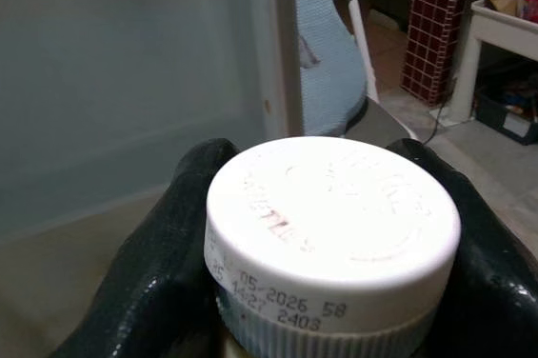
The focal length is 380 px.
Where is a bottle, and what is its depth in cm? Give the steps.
Pixel: (332, 238)
Endpoints: (204, 251), (456, 251)
Size in pixels = 456 - 204 = 252 px
Real size ≈ 3.8 cm
Distance = focal length × real size / size in pixels = 380 × 3.8 / 252 = 5.7 cm
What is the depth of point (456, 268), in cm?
6.1
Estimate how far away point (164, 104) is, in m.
0.35
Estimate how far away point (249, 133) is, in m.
0.38
